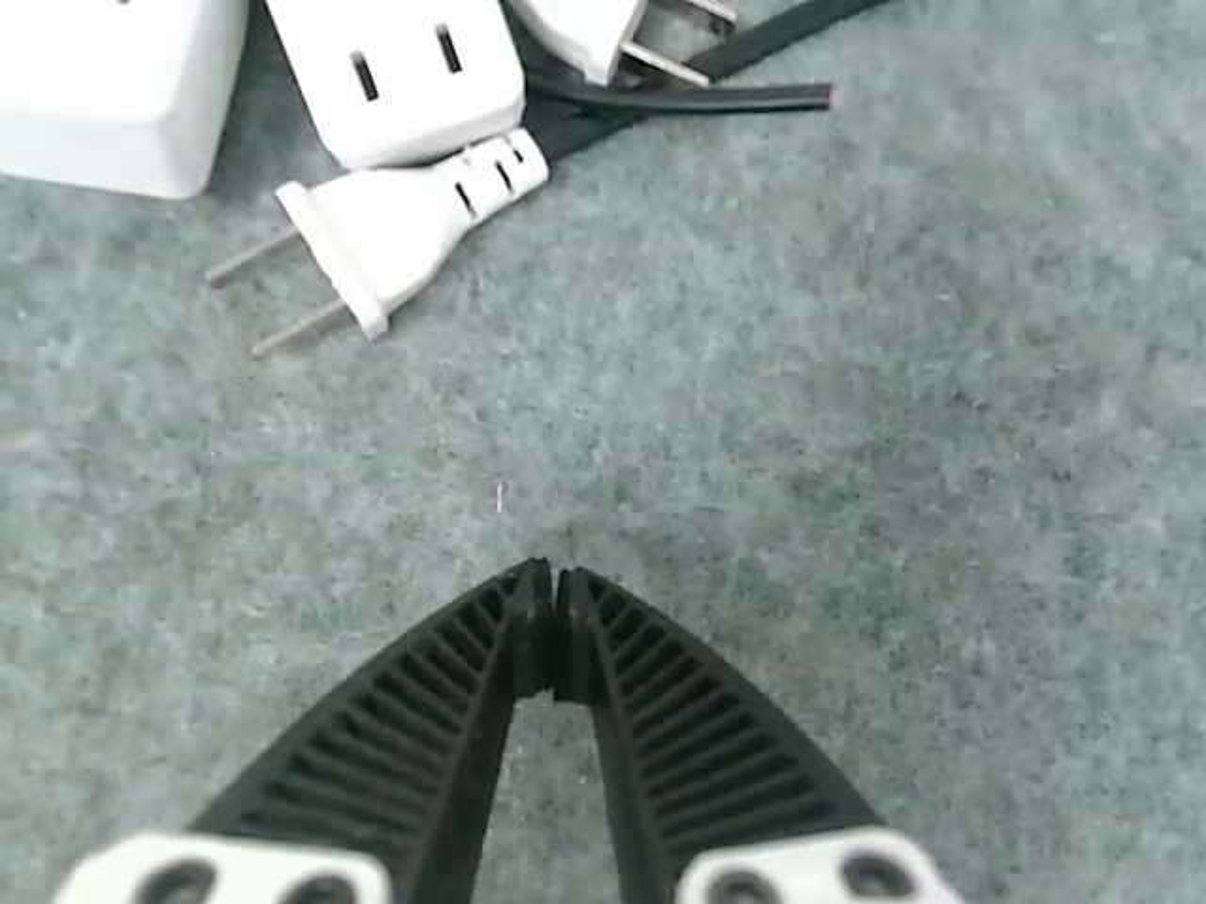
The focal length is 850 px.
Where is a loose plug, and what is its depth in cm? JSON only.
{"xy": [387, 226], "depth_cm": 12.7}
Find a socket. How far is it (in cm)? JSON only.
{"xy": [396, 74], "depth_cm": 12.0}
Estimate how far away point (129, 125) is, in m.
0.111
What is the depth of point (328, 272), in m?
0.122
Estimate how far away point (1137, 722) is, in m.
0.149
